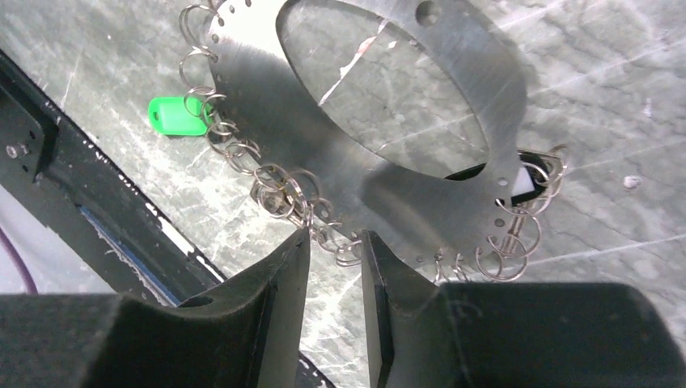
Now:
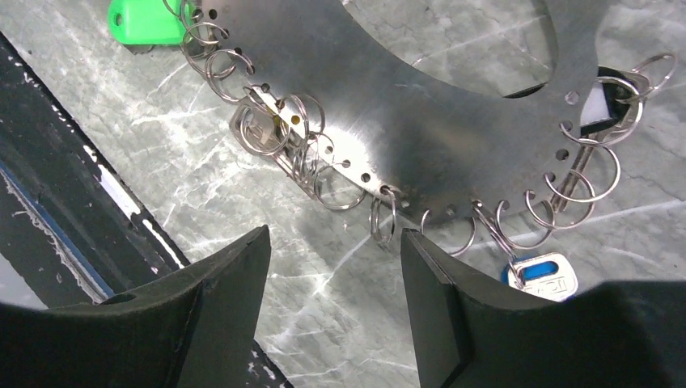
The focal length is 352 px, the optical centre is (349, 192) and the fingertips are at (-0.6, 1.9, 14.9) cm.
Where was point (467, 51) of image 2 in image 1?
[420, 139]
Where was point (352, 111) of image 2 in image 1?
[337, 187]
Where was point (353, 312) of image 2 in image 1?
[360, 324]
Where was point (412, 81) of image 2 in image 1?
[379, 166]
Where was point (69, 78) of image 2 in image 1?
[127, 155]
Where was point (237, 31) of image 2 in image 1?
[244, 126]
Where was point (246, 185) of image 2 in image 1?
[268, 233]
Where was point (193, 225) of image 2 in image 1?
[233, 260]
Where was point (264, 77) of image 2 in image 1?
[270, 160]
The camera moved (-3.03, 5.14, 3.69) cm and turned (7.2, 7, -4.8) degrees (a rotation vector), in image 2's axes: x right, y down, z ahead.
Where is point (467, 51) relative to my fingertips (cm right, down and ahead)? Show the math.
Same point in image 1: (420, 139)
Lens distortion: small
Without the rotation = (420, 139) rotated by (-7.2, -7, 4.8) degrees = (378, 188)
Parallax in y = 188 - 51 = 137 px
Pixels from centre = 188 - 192 = -4 px
Depth = (focal length * move down - pixels from centre * move ahead) / parallax = (352 * 5.14 - (-4) * 3.69) / 137 = (1809.28 - (-14.76)) / 137 = 1824.04 / 137 = 13.3 cm
Right of the camera = (x - centre x) * depth / focal length = (467 - 349) * 13.3 / 352 = 4.5 cm
Down from the camera = (y - centre y) * depth / focal length = (51 - 192) * 13.3 / 352 = -5.3 cm
From the fingertips = (right, down, depth) - fingertips = (4.5, -5.3, 13.3) - (-0.6, 1.9, 14.9) = (5.1, -7.2, -1.6) cm
Would the fingertips close on that exact spot? no
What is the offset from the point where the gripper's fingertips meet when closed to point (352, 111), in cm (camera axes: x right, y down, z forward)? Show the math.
Same point in image 1: (337, 187)
Lens distortion: small
Without the rotation = (337, 187) rotated by (-7.2, -7, 4.8) degrees = (292, 229)
Parallax in y = 229 - 111 = 118 px
Pixels from centre = 229 - 192 = 37 px
Depth = (focal length * move down - pixels from centre * move ahead) / parallax = (352 * 5.14 - 37 * 3.69) / 118 = (1809.28 - 136.53) / 118 = 1672.75 / 118 = 14.2 cm
Right of the camera = (x - centre x) * depth / focal length = (352 - 349) * 14.2 / 352 = 0.1 cm
Down from the camera = (y - centre y) * depth / focal length = (111 - 192) * 14.2 / 352 = -3.3 cm
From the fingertips = (right, down, depth) - fingertips = (0.1, -3.3, 14.2) - (-0.6, 1.9, 14.9) = (0.7, -5.2, -0.7) cm
Would the fingertips close on that exact spot? no
